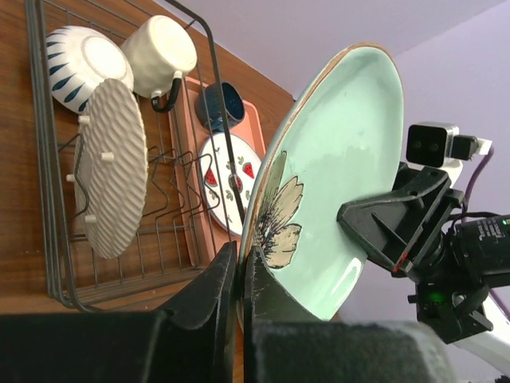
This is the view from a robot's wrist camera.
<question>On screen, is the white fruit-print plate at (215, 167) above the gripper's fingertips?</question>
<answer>Yes.</answer>
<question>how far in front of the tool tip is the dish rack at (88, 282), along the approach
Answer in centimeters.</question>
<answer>8.4 centimeters ahead.</answer>
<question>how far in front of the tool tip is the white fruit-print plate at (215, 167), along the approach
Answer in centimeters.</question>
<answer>32.8 centimeters ahead.</answer>
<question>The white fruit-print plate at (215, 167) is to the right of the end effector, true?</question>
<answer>no</answer>
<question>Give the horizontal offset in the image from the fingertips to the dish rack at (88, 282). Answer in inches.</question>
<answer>Should be 7.6 inches left.</answer>
